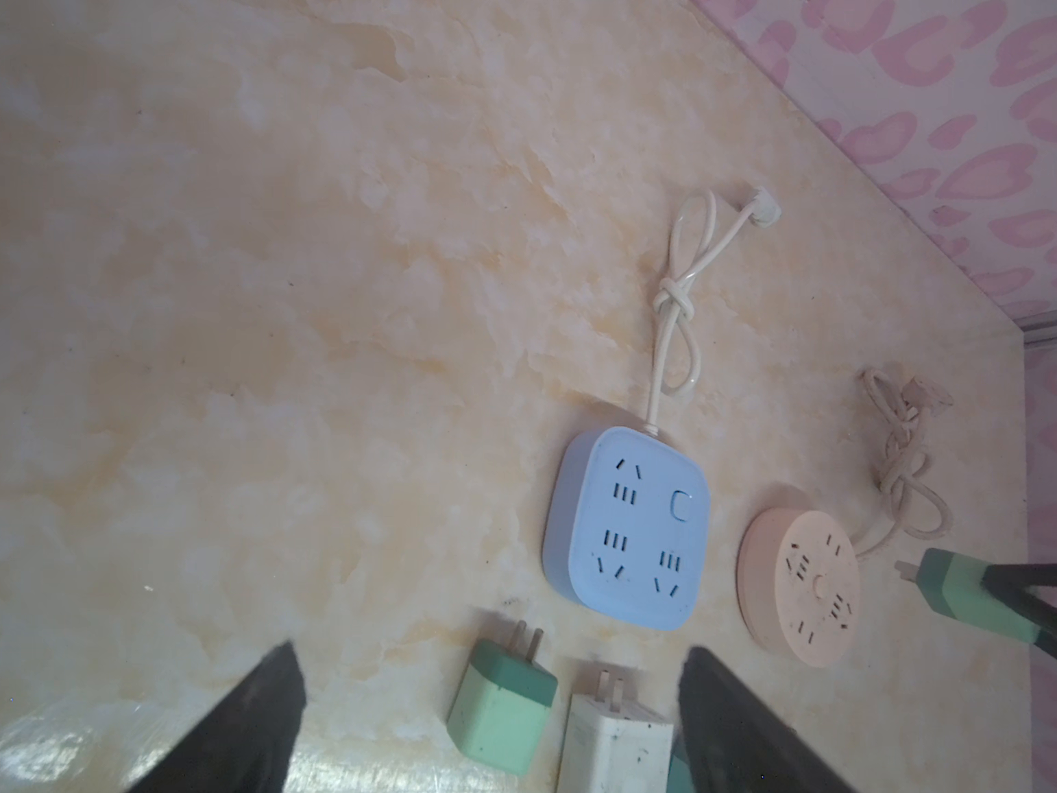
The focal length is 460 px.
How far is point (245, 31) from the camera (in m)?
0.230
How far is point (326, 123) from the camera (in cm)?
24.2
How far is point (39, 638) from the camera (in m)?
0.173
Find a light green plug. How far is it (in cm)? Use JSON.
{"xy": [949, 575], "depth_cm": 27.6}
